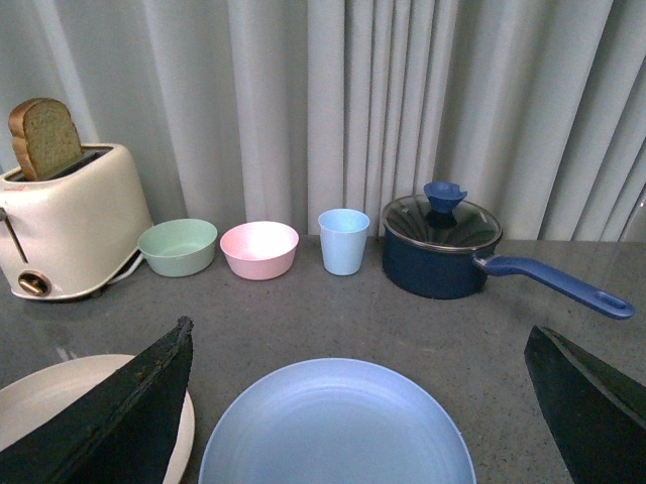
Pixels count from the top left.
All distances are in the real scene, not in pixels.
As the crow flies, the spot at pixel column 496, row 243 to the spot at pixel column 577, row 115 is 257 mm.
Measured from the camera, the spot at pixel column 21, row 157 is 507 mm away.
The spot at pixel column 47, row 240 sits 483 mm from the camera.
